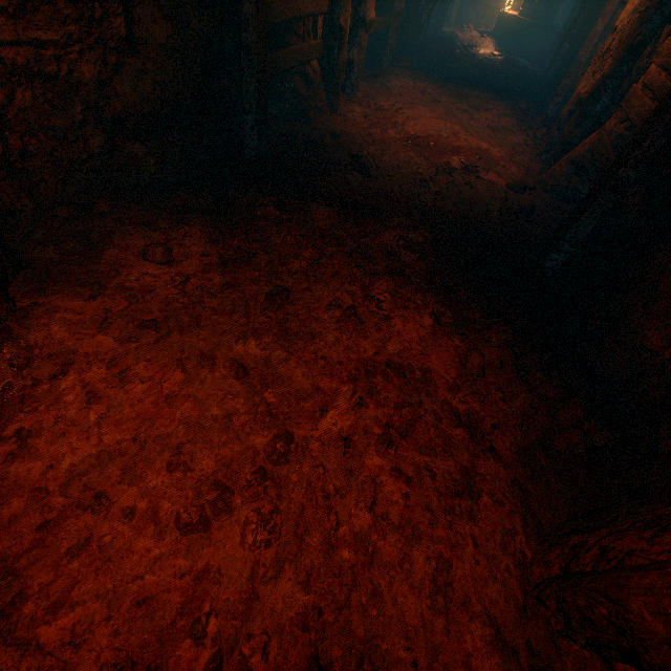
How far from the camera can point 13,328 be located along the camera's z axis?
239 cm

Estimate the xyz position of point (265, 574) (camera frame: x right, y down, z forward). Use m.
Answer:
(-0.39, 1.32, 1.86)

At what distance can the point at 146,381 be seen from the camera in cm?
240

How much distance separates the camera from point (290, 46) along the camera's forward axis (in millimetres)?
4805

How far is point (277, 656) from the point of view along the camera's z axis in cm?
169

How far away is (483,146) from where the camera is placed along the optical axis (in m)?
6.16

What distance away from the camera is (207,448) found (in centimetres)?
223

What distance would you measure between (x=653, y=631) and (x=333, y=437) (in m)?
1.71

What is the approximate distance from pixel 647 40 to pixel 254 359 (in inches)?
247

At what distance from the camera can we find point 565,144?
530 centimetres

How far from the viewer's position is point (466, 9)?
1631 centimetres

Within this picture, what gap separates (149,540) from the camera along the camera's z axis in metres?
1.89

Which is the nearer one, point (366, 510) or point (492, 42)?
point (366, 510)

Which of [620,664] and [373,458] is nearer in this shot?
[620,664]

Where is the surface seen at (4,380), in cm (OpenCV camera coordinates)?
(-226, 30, 229)

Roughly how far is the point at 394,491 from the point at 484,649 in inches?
34.2

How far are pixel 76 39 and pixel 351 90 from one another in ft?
18.1

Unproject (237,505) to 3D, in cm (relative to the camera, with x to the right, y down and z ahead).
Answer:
(-59, 103, 203)

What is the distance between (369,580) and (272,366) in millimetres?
1566

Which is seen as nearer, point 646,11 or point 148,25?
point 148,25

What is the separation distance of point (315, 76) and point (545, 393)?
599 centimetres

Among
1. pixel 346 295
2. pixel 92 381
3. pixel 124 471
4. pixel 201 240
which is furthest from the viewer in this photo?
pixel 201 240

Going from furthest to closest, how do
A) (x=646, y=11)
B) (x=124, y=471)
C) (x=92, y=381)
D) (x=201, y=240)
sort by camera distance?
(x=646, y=11) → (x=201, y=240) → (x=92, y=381) → (x=124, y=471)
